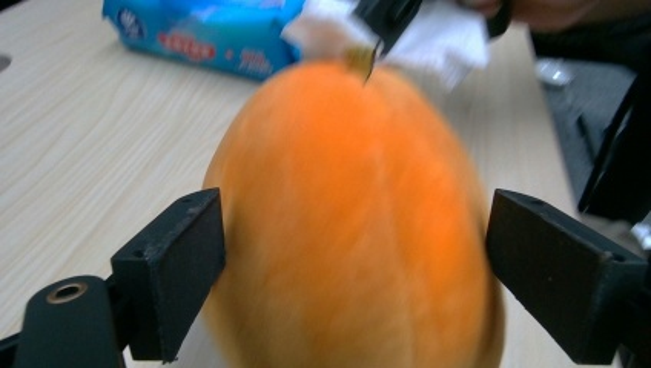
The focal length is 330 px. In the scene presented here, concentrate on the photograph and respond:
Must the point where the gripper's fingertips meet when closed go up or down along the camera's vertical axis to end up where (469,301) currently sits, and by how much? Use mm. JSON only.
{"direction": "down", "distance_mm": 22}

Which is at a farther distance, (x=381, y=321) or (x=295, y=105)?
(x=295, y=105)

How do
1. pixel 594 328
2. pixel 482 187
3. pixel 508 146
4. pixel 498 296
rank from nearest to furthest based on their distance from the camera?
pixel 594 328 < pixel 498 296 < pixel 482 187 < pixel 508 146

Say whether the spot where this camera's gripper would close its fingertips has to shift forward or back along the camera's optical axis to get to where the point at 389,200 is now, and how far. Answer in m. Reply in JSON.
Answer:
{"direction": "back", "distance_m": 0.030}

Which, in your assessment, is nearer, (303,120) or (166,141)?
(303,120)

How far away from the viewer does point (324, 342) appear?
76mm

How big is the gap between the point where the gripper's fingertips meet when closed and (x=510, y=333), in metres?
0.117

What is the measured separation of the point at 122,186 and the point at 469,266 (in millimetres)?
223

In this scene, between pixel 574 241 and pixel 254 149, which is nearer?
pixel 574 241

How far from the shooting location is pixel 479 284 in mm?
88

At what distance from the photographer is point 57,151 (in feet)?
0.801

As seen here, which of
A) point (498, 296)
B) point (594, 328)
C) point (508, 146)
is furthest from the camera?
point (508, 146)

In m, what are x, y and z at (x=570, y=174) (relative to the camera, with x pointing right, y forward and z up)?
(0.805, 1.087, 0.034)

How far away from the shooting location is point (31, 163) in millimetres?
237

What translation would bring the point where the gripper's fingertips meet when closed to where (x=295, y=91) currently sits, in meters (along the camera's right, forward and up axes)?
(-0.020, 0.004, 0.040)

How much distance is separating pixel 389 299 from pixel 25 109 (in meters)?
0.343

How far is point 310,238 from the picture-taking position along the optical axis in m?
0.081

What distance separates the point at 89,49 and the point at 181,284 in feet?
1.229

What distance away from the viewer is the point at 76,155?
0.792ft

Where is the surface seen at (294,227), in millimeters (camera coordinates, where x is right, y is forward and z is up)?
(-8, 83, -11)

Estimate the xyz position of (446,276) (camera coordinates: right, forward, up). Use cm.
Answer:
(3.0, 8.2, -2.3)

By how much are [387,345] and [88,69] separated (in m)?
0.368

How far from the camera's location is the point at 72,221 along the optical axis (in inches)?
8.08

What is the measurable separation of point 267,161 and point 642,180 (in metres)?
0.460

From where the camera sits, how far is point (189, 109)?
0.275 m

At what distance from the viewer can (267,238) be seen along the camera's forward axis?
8.6 centimetres

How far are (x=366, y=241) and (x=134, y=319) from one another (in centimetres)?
5.0
